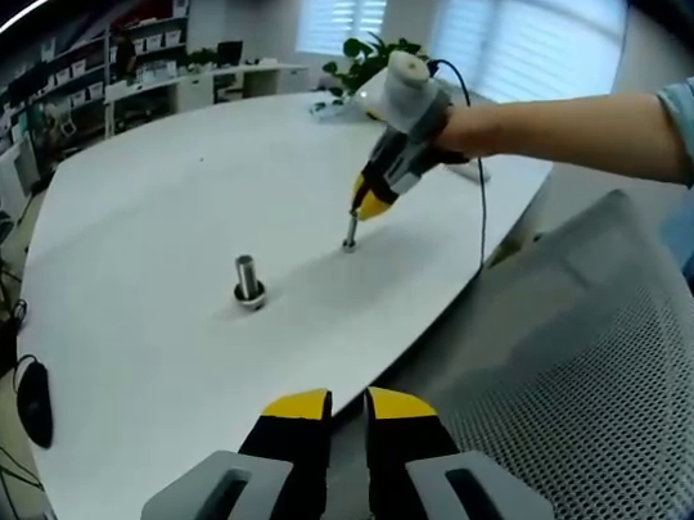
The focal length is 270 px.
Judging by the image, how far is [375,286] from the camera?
1.171 feet

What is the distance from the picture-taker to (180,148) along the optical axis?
0.61 meters

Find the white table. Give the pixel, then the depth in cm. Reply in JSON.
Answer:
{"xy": [174, 200], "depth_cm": 43.2}

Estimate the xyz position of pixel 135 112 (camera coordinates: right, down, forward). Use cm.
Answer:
(-350.9, -252.1, 300.2)

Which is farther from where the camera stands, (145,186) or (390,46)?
(390,46)

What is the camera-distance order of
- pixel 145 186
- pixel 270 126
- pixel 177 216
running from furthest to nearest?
1. pixel 270 126
2. pixel 145 186
3. pixel 177 216

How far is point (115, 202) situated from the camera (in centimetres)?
41.1

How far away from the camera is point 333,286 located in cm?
34.6

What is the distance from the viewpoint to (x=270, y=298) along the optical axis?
319 millimetres

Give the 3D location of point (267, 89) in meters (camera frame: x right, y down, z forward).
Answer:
(-1.034, -2.277, 2.989)

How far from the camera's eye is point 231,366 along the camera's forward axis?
249 mm

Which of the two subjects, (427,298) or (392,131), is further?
(427,298)

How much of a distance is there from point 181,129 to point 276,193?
0.60 m

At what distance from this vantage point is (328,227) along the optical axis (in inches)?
17.00

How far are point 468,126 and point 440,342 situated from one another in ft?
0.81

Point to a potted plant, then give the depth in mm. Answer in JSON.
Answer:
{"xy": [366, 60], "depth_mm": 800}

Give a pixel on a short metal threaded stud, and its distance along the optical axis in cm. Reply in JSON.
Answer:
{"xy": [247, 277], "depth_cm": 27.3}

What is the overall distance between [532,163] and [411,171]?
4.258 feet

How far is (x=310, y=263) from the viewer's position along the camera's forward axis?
369mm

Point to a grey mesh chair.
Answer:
(584, 380)

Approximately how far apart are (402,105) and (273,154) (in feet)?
1.52
